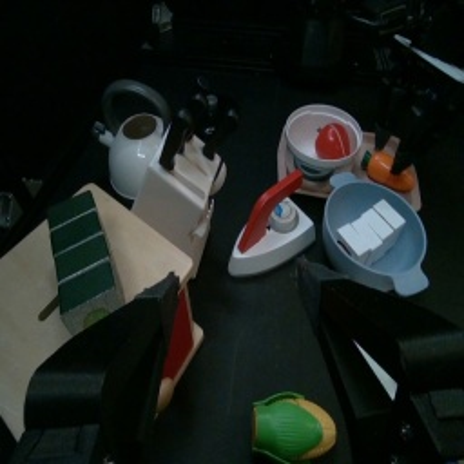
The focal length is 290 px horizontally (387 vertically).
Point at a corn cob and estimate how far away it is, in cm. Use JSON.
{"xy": [290, 428], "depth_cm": 24.3}
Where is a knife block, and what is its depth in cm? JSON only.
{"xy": [189, 174], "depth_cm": 29.4}
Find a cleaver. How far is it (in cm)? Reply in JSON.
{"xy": [176, 138], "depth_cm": 25.5}
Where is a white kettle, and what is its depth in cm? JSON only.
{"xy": [129, 138], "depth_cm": 43.6}
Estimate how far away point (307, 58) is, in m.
0.61
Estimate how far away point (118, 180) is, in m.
0.43
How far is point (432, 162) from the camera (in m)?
0.48
